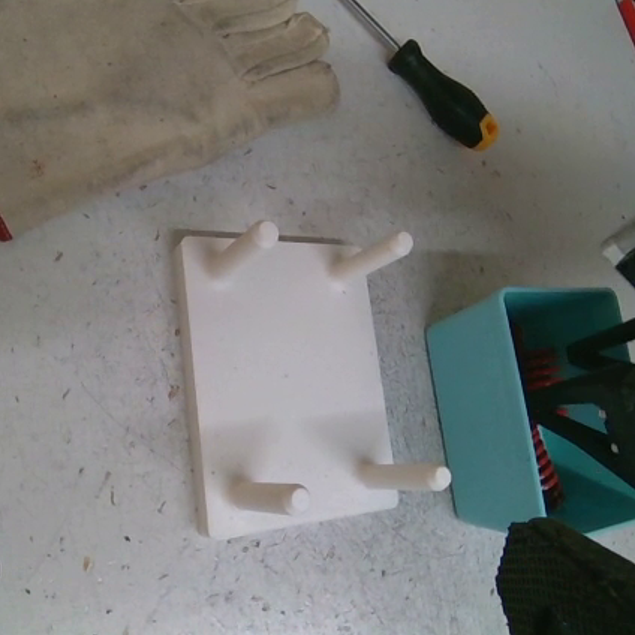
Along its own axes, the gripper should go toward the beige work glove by 91 mm to the left and 61 mm up.
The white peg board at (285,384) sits 229 mm from the gripper's fingertips.
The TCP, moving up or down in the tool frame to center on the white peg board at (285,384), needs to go 87 mm down.
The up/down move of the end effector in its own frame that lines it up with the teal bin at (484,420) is 120 mm down.
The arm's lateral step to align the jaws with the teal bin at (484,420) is 139 mm to the right.
